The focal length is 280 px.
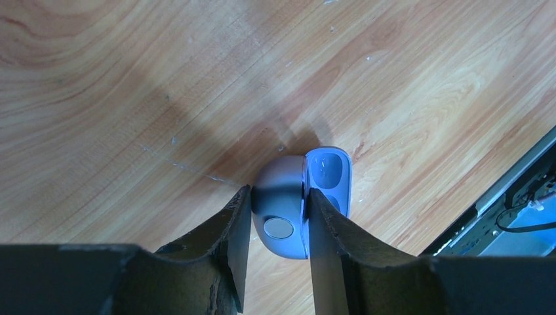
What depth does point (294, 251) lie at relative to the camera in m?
0.15

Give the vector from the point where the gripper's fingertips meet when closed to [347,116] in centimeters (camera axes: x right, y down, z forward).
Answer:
(4.0, -4.3, 2.0)

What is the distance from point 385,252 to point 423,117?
0.16 metres

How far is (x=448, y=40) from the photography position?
7.06 inches

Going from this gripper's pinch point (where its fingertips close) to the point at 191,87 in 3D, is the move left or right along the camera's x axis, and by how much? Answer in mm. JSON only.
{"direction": "left", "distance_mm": 37}

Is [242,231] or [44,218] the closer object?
[242,231]

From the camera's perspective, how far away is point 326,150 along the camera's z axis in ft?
0.49

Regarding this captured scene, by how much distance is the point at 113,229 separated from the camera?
5.20 inches

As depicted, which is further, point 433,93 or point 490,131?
point 490,131

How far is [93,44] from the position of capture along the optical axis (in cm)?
9.7

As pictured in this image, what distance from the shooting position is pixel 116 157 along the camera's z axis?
11.8 cm

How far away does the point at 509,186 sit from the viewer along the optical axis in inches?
14.07

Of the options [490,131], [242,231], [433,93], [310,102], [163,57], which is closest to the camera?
[242,231]

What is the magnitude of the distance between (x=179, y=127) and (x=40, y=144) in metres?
0.05

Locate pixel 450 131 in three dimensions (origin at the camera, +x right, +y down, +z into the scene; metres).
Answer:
(0.137, -0.023, 0.231)

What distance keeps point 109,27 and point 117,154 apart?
4.9cm

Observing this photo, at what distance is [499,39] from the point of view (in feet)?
0.67

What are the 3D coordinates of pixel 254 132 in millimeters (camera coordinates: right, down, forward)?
(-14, -14, 144)

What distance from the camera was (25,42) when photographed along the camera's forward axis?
0.09 meters

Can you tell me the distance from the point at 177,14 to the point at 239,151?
66mm

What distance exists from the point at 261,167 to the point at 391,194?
12.8cm

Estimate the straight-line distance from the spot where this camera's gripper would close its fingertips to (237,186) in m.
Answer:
0.02

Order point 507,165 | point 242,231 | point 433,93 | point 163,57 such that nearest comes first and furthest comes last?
point 242,231
point 163,57
point 433,93
point 507,165

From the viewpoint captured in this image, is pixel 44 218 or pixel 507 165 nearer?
pixel 44 218

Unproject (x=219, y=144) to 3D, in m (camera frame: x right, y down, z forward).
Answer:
(-0.031, -0.008, 0.138)

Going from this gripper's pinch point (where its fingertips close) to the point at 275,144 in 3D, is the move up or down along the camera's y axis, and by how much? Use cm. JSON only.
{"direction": "up", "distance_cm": 2.6}

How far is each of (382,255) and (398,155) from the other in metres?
0.16
